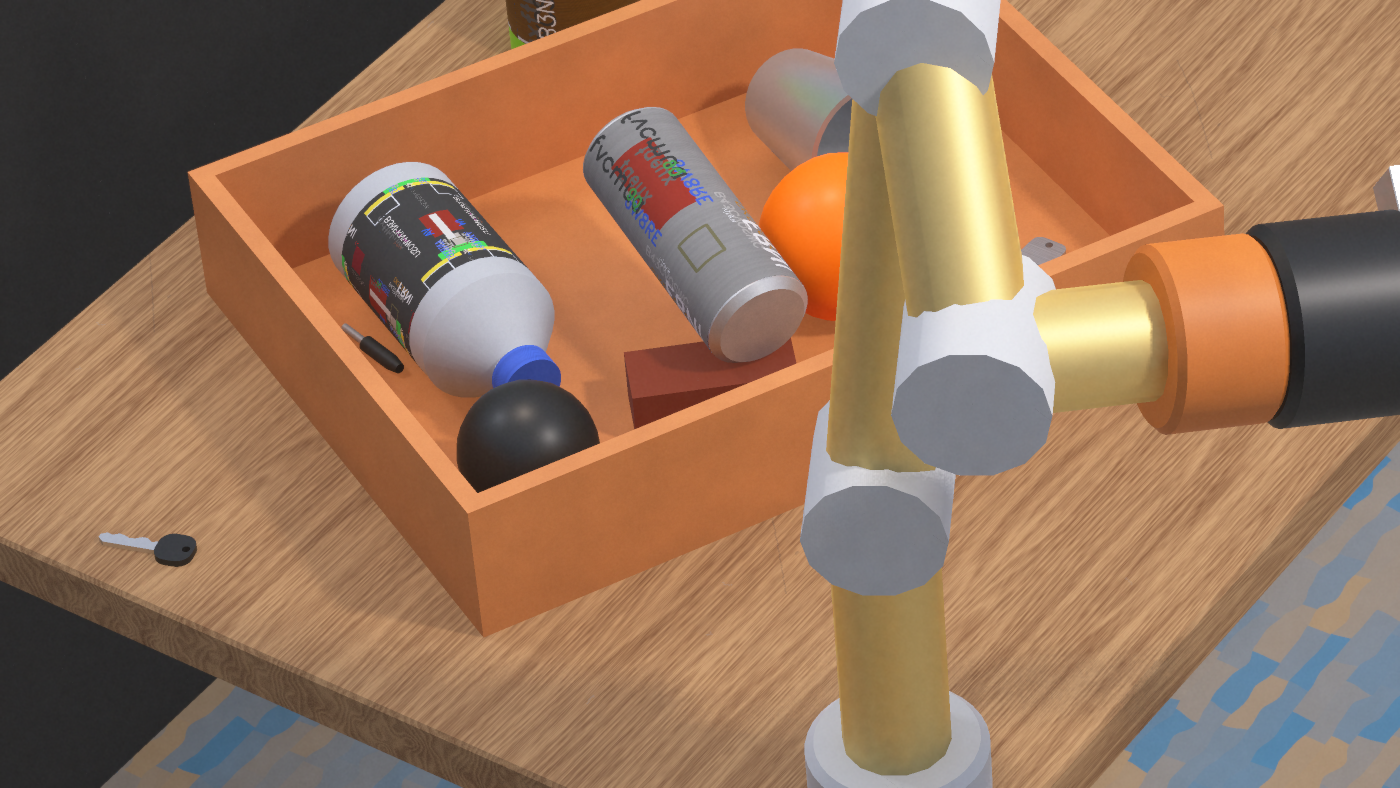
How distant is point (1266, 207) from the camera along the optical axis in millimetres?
2804

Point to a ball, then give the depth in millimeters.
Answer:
[521, 432], 2613 millimeters

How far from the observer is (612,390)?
2726 millimetres

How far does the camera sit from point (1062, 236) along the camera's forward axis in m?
2.79

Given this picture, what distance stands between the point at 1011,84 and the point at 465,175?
0.27m

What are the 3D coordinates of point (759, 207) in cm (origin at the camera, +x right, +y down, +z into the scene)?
(2.9, -9.2, 282.7)

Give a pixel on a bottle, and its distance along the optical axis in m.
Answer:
(443, 281), 2.692 m

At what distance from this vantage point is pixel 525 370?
267.0 centimetres

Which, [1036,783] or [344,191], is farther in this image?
[344,191]

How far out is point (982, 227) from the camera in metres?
2.20

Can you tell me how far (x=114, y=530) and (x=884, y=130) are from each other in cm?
60.1

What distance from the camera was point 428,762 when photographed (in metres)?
2.57

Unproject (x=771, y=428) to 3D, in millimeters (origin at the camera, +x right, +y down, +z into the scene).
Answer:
(33, 16, 2619)

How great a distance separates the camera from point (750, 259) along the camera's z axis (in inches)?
104.87

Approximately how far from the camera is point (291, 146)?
2773 mm

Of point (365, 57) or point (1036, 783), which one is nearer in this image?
point (1036, 783)

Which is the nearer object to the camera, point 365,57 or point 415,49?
point 415,49

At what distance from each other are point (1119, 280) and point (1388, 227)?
1.493ft

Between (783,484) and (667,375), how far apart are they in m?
0.09
